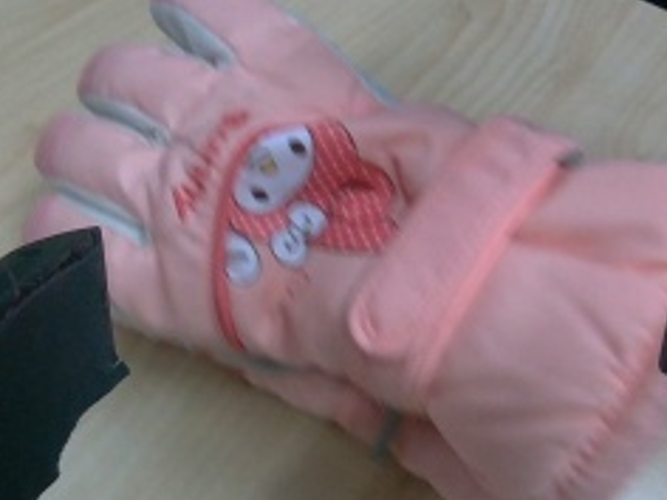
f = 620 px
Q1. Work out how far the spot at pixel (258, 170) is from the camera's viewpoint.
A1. 16.2 centimeters

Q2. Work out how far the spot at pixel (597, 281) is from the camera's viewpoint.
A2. 13.2 centimeters

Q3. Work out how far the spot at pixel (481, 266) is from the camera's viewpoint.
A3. 13.9 centimeters

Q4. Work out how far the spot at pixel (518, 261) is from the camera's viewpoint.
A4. 13.9 centimeters

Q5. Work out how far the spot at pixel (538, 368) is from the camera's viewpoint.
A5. 13.0 centimeters

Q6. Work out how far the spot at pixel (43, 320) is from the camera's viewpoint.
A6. 7.4 centimeters

